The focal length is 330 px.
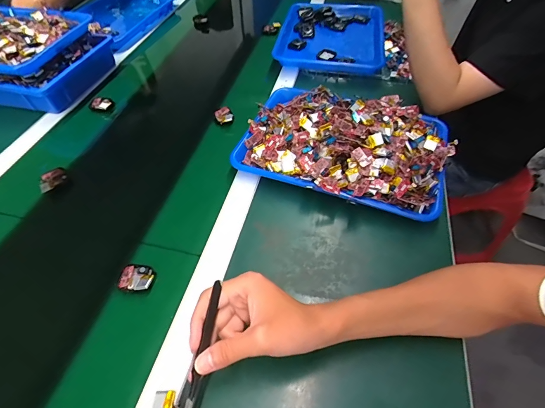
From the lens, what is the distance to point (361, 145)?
0.48 m

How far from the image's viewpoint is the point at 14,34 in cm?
65.6

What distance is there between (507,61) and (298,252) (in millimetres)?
461

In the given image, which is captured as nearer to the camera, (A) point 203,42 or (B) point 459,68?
(B) point 459,68

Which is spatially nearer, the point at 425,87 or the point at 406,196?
the point at 406,196

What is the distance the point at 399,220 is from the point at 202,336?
1.025ft

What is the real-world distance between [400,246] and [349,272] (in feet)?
0.30

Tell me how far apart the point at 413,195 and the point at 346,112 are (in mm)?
160

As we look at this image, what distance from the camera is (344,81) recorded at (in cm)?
72.0

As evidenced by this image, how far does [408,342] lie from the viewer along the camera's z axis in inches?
14.58

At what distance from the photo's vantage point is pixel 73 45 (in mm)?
700

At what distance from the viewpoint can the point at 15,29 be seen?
2.179 ft

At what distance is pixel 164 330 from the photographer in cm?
39.5

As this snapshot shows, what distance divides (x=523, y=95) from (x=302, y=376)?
60.9 cm

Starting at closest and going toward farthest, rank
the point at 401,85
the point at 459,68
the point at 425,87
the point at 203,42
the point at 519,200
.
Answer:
the point at 459,68 → the point at 425,87 → the point at 401,85 → the point at 519,200 → the point at 203,42

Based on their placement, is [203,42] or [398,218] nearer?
[398,218]

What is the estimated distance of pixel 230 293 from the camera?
0.32 metres

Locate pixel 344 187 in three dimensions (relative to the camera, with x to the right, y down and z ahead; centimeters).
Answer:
(10.5, -2.4, 47.6)

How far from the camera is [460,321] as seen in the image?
0.35 meters

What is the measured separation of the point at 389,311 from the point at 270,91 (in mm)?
545

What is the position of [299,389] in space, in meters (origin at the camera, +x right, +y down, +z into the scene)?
(0.029, 0.198, 0.347)

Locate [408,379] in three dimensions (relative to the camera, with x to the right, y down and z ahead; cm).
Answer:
(14.8, 19.1, 35.4)

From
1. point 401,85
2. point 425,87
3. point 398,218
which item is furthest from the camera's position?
point 401,85
